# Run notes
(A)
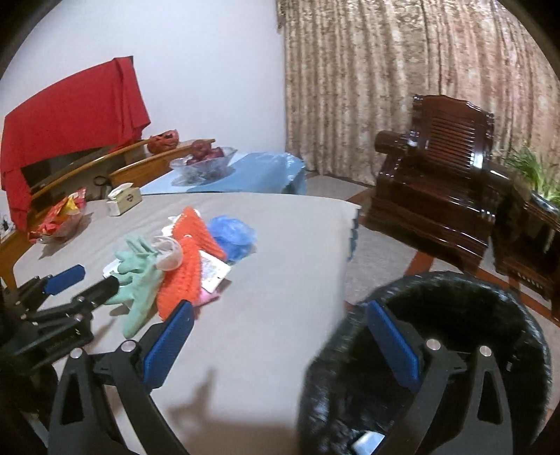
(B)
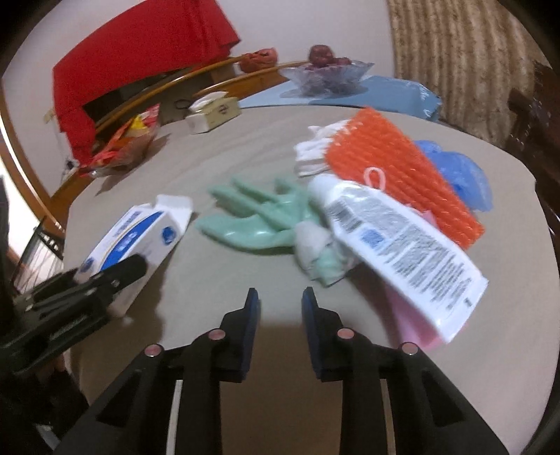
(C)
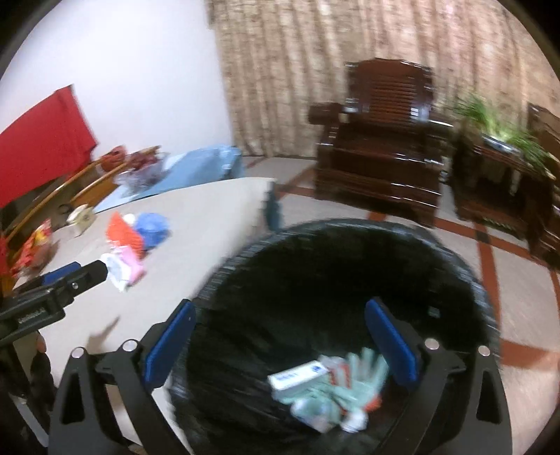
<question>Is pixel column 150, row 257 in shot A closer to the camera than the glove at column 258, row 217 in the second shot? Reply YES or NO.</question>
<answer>NO</answer>
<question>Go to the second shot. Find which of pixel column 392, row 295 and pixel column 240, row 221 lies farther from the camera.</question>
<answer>Pixel column 240, row 221</answer>
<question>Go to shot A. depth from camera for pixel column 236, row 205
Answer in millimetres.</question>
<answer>About 519 millimetres</answer>
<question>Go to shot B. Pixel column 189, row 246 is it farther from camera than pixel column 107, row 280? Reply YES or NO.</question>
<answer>YES</answer>
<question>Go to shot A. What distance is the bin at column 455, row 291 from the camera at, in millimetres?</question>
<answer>About 210 millimetres</answer>
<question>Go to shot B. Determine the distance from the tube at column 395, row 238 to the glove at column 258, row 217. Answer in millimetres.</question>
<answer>About 107 millimetres</answer>
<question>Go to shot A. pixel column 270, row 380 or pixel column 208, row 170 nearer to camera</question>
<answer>Pixel column 270, row 380</answer>
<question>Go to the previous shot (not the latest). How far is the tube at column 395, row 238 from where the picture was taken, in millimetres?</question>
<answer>About 109 millimetres</answer>
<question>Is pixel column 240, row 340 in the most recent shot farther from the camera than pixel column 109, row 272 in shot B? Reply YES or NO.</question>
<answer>YES</answer>
